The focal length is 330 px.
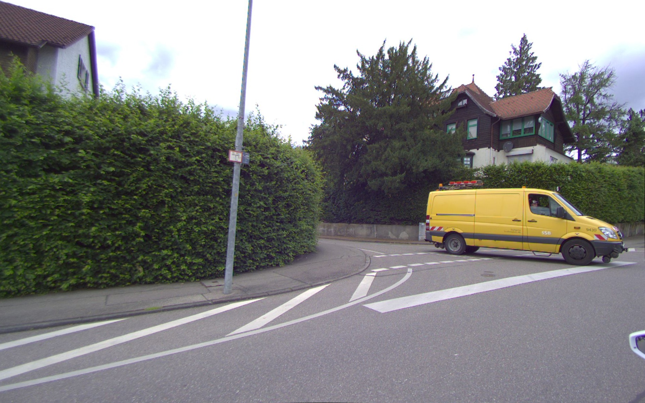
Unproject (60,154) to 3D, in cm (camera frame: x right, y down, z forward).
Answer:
(-522, -94, 653)

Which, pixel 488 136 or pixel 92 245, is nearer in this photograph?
pixel 92 245

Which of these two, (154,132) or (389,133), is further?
(389,133)

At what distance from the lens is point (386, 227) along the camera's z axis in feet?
80.4

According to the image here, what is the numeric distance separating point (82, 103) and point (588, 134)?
2047 inches

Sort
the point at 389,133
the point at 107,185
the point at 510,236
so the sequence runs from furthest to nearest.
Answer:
the point at 389,133, the point at 510,236, the point at 107,185

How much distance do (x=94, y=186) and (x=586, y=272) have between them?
11.1 meters

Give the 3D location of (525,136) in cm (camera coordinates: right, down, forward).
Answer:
(1690, -542, 2779)

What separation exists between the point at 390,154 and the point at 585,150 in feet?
108

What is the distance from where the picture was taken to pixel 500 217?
36.8ft

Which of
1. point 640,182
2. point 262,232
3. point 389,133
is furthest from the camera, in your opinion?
point 640,182

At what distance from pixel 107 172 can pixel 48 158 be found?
0.94m

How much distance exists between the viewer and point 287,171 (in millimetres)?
9540

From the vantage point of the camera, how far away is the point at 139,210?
651cm

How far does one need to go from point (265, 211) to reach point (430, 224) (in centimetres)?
718

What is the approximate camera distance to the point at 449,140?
69.4ft

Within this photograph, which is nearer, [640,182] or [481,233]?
[481,233]

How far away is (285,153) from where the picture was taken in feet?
31.8

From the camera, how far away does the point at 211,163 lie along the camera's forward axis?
25.8 feet

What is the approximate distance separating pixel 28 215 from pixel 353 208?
2140 centimetres

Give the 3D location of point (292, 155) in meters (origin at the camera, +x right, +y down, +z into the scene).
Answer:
(-1.04, -1.47, 10.53)

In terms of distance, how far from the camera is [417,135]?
821 inches

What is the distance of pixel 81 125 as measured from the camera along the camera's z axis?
673 cm
